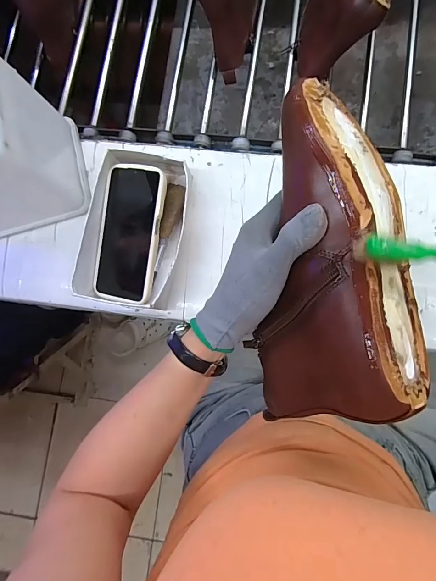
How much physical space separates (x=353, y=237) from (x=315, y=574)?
0.190m

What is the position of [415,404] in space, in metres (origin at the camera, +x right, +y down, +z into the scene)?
(0.120, 0.069, 0.207)

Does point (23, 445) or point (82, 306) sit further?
point (23, 445)

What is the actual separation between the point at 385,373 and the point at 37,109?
46.4 centimetres

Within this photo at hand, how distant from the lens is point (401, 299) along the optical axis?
0.231 meters

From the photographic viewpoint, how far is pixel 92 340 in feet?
4.253

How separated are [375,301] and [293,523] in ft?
0.466

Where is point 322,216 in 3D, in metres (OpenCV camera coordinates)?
(0.070, -0.050, 0.221)

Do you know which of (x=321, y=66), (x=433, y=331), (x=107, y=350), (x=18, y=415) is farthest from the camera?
(x=18, y=415)

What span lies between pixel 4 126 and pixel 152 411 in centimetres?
30.3

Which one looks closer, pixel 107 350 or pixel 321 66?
pixel 321 66

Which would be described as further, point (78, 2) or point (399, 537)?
point (78, 2)

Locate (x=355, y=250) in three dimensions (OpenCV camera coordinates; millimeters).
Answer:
(91, -27, 219)

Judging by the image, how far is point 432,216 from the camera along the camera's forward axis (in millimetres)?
412

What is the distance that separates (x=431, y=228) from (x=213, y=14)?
0.403 m

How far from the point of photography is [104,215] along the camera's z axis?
1.453ft

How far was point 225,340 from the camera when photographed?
0.275 meters

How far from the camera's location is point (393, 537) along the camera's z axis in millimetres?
210

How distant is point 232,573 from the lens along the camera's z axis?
189 mm

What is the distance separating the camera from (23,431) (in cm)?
147.9

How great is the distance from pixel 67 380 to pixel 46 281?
913 millimetres

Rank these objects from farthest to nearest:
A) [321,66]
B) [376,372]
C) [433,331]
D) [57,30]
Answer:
[57,30], [321,66], [433,331], [376,372]

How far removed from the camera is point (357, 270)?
8.62 inches
